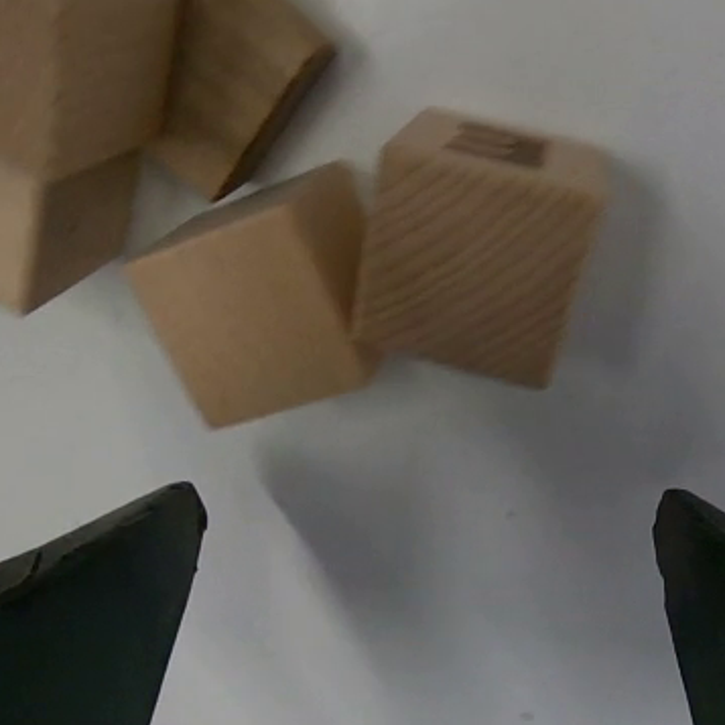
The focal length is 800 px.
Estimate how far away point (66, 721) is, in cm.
10.1
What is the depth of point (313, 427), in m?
0.16
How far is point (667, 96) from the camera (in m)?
0.12
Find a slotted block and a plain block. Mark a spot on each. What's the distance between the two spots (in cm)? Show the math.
Slotted block: pixel (488, 212), depth: about 10.6 cm
Plain block: pixel (248, 53), depth: about 11.4 cm
Offset across the image: about 4.2 cm
Depth offset = 11.4 - 10.6 = 0.8 cm
Straight-line distance = sqrt(offset across the image^2 + depth offset^2) = sqrt(4.2^2 + 0.8^2) = 4.3 cm
